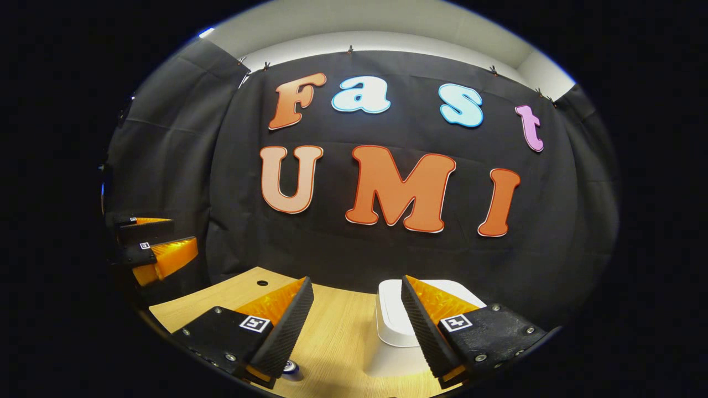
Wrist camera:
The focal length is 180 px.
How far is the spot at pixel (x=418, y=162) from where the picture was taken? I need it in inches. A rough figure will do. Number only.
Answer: 20
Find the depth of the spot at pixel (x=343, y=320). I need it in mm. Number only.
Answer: 481
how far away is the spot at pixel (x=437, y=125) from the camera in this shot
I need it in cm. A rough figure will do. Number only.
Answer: 49
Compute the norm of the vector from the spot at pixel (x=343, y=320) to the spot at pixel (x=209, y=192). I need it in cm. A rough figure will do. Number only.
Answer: 76
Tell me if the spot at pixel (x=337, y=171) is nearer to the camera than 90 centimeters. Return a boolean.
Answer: True
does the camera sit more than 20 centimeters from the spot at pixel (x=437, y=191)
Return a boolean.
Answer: True
